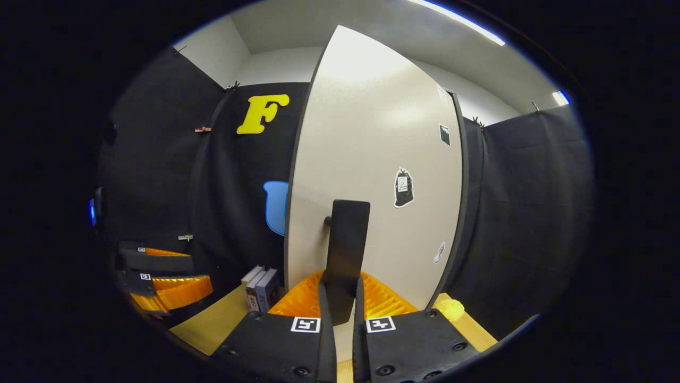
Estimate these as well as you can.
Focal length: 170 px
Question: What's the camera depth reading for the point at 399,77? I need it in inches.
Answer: 7.9

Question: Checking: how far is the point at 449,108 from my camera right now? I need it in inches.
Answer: 10.6

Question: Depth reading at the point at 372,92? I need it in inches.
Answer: 6.9

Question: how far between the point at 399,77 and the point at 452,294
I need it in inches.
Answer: 52.8

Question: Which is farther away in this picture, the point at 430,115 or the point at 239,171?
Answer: point at 239,171

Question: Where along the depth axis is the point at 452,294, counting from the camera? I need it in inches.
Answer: 31.4

